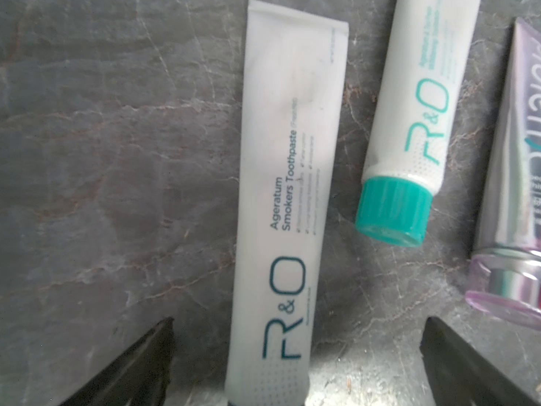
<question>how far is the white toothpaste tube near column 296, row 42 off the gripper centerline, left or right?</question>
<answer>Right 0.1 centimeters</answer>
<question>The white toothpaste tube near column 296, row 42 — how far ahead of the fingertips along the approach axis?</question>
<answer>~6.5 centimeters</answer>
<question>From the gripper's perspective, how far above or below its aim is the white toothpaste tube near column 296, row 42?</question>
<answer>Up 9.7 centimeters</answer>
